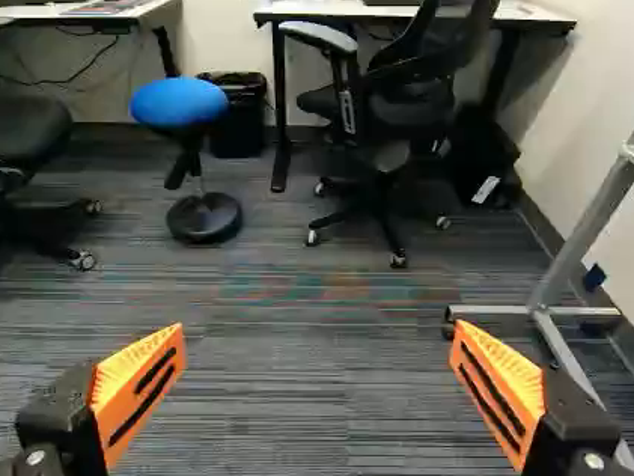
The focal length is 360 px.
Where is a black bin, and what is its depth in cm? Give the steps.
Location: (234, 134)
Edges: (233, 73), (233, 157)
Apparent size = 157 - 73 = 84 px
True size ≈ 44.6 cm
Distance from the camera = focal length · true size / apparent size = 360 · 44.6 / 84 = 191.1 cm
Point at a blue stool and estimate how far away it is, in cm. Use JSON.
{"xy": [178, 107], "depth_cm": 115.8}
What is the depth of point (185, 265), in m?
1.435
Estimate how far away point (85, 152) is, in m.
2.106
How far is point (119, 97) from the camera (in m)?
2.116
